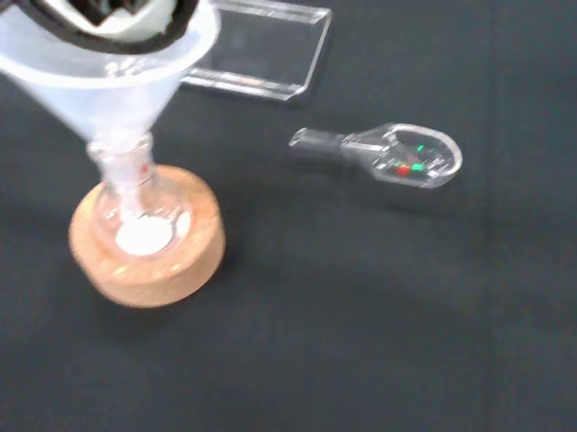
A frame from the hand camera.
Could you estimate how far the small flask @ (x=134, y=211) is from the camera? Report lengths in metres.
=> about 0.284 metres
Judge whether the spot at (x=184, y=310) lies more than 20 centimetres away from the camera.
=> yep
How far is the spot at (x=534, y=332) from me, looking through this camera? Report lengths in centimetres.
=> about 29.9 centimetres
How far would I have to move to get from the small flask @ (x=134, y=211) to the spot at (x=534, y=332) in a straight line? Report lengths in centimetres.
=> about 22.1 centimetres
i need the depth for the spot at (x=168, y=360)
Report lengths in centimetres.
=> about 28.9 centimetres
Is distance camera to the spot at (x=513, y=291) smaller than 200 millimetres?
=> nope
